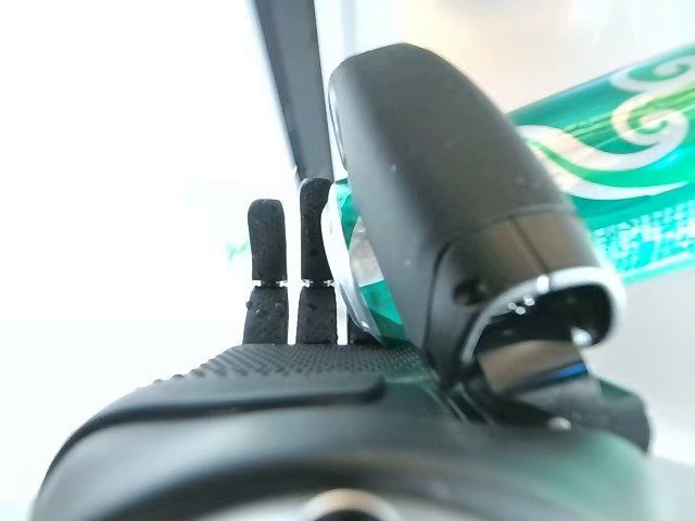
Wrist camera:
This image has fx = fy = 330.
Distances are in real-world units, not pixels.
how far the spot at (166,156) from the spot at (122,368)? 25.3 centimeters
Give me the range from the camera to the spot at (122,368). 38.9 centimeters
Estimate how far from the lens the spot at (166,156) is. 37.3 centimeters
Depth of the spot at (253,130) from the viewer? 38.5 centimeters
